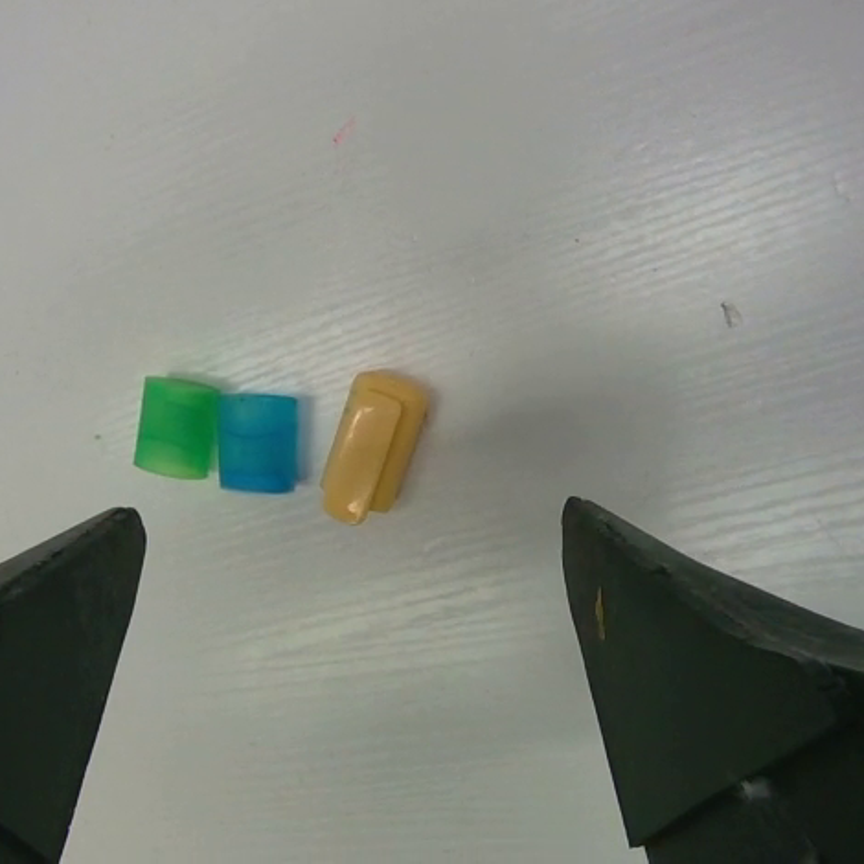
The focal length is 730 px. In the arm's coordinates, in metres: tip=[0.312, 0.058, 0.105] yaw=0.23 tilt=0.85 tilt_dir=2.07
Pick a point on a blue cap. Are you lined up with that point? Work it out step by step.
Blue cap: at (258, 423)
Where the gripper would land if lowered straight down: (436, 472)
Error right in the picture ~ -0.054 m
Error up in the picture ~ 0.016 m
Picture right, in the arm's axes = (cos(yaw), sin(yaw)) = (cos(0.23), sin(0.23)) = (0.974, 0.228)
Picture up, in the arm's axes = (-sin(yaw), cos(yaw)) = (-0.228, 0.974)
Move = error right * picture right + error up * picture up = -0.054 * (0.974, 0.228) + 0.016 * (-0.228, 0.974) = (-0.056, 0.003) m
Target = tip + move = (0.312, 0.058) + (-0.056, 0.003) = (0.256, 0.061) m
Distance to move = sqrt((-0.056)**2 + 0.003**2) = 0.056 m
Lined up (within 0.02 m)? 0.056 >= 0.02, so no
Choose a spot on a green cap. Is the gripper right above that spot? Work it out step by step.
Green cap: at (177, 418)
Where the gripper would land if lowered straight down: (436, 472)
Error right in the picture ~ -0.083 m
Error up in the picture ~ 0.018 m
Picture right, in the arm's axes = (cos(yaw), sin(yaw)) = (cos(0.23), sin(0.23)) = (0.974, 0.228)
Picture up, in the arm's axes = (-sin(yaw), cos(yaw)) = (-0.228, 0.974)
Move = error right * picture right + error up * picture up = -0.083 * (0.974, 0.228) + 0.018 * (-0.228, 0.974) = (-0.085, -0.001) m
Target = tip + move = (0.312, 0.058) + (-0.085, -0.001) = (0.227, 0.057) m
Distance to move = sqrt((-0.085)**2 + (-0.001)**2) = 0.085 m
Lined up (within 0.02 m)? 0.085 >= 0.02, so no
